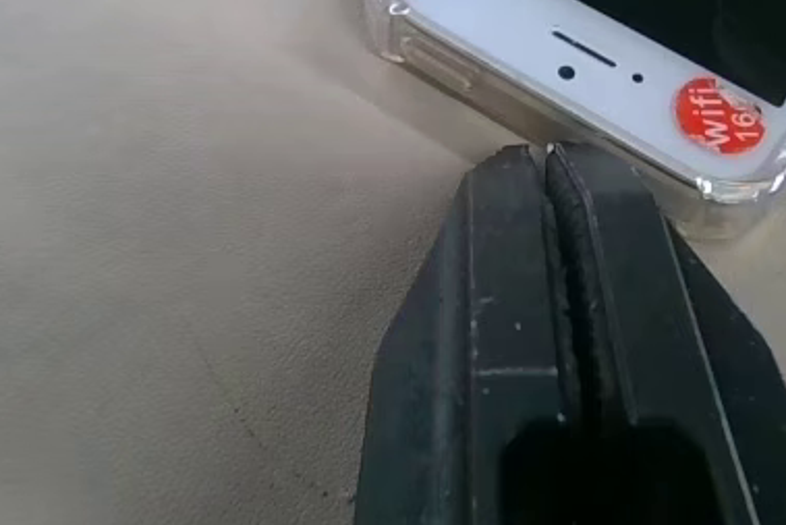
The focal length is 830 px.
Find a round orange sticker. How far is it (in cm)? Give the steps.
Location: (716, 119)
Endpoints: (679, 91), (754, 147)
Apparent size = sqrt((754 - 679)^2 + (147 - 91)^2) = 94 px
Physical size ≈ 1.1 cm
Distance from the camera = focal length * physical size / apparent size = 830 * 1.1 / 94 = 9.7 cm
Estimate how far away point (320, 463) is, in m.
0.088
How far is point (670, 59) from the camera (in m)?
0.107
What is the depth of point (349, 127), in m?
0.116
